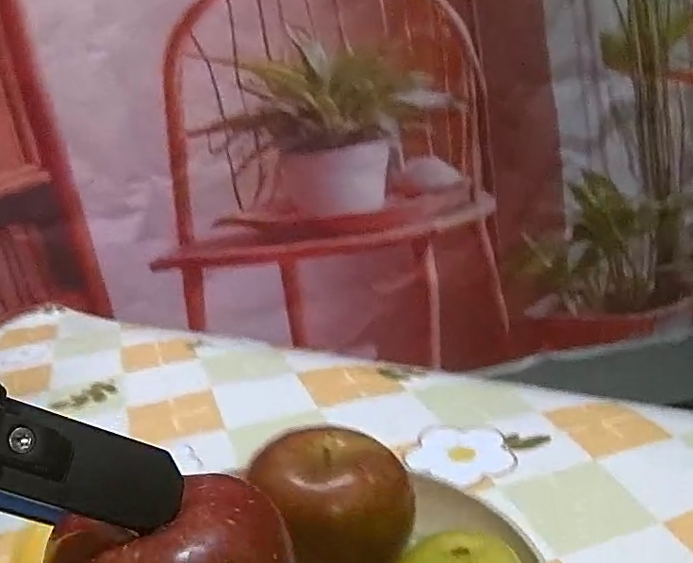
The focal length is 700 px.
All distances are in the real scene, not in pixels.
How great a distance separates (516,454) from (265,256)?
59.6 cm

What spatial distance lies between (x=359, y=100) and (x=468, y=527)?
68.8 centimetres

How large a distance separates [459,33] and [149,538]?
0.86 meters

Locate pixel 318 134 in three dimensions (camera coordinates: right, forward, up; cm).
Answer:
(-2.9, 86.3, 18.2)

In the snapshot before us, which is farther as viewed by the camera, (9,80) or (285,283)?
(285,283)

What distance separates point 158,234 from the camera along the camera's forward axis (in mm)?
846

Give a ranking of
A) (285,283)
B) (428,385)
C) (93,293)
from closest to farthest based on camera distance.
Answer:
1. (428,385)
2. (93,293)
3. (285,283)

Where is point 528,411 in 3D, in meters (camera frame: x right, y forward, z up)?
(0.102, 0.377, -0.067)

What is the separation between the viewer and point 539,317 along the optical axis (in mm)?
1022

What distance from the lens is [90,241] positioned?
0.82 meters

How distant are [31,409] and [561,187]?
93.9cm

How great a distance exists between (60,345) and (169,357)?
0.382 feet

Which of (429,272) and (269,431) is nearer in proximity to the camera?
(269,431)

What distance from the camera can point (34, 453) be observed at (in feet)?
0.39

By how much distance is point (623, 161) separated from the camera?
98.0 centimetres

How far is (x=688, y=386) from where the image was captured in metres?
1.16

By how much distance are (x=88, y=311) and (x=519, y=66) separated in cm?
65.4

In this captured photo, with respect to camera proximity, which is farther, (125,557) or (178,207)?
(178,207)

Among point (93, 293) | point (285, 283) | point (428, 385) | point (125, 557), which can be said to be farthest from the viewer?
point (285, 283)

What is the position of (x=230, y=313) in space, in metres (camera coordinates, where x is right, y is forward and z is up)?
(-0.150, 0.904, -0.041)

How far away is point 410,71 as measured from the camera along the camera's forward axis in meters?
0.87

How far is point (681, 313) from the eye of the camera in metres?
1.08

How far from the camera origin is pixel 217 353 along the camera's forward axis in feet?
1.61
